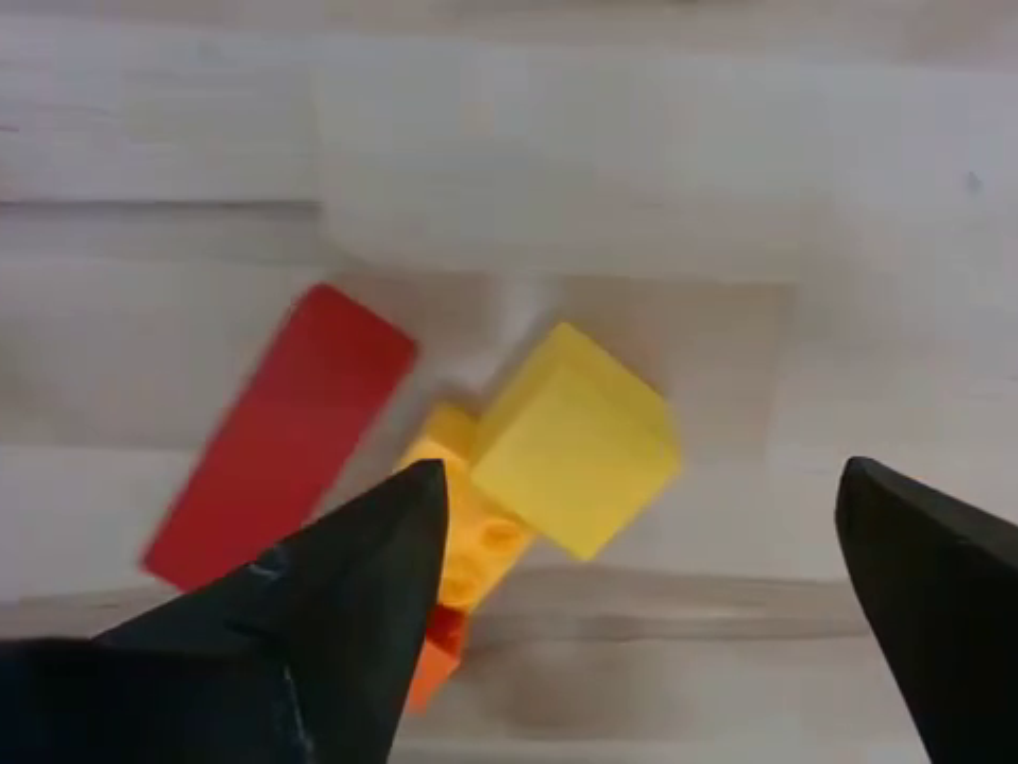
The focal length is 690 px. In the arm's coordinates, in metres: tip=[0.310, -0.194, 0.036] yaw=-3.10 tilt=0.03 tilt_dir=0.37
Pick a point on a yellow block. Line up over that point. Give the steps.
Yellow block: pixel (490, 540)
Spot straight below the gripper: (652, 443)
Offset right in the image ≈ -0.032 m
Offset up in the image ≈ -0.026 m
Image right, in the arm's axes = (cos(yaw), sin(yaw)) = (cos(-3.10), sin(-3.10)) = (-0.999, -0.042)
Image up, in the arm's axes = (-sin(yaw), cos(yaw)) = (0.042, -0.999)
Move = offset right × image right + offset up × image up = -0.032 × (-0.999, -0.042) + (-0.026) × (0.042, -0.999) = (0.031, 0.027) m
New position = tip + move = (0.310, -0.194) + (0.031, 0.027) = (0.341, -0.167) m
Distance to move = √(0.031² + 0.027²) = 0.041 m
Lined up before moving (within 0.02 m)? 0.041 ≥ 0.02, so no
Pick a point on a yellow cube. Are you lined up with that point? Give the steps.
Yellow cube: pixel (575, 446)
Spot straight below the gripper: (652, 443)
Offset right in the image ≈ -0.014 m
Offset up in the image ≈ 0.000 m
Image right, in the arm's axes = (cos(yaw), sin(yaw)) = (cos(-3.10), sin(-3.10)) = (-0.999, -0.042)
Image up, in the arm's axes = (-sin(yaw), cos(yaw)) = (0.042, -0.999)
Move = offset right × image right + offset up × image up = -0.014 × (-0.999, -0.042) + 0.000 × (0.042, -0.999) = (0.014, 0.001) m
New position = tip + move = (0.310, -0.194) + (0.014, 0.001) = (0.324, -0.193) m
Distance to move = √(0.014² + 0.001²) = 0.014 m
Lined up (within 0.02 m)? 0.014 < 0.02, so yes
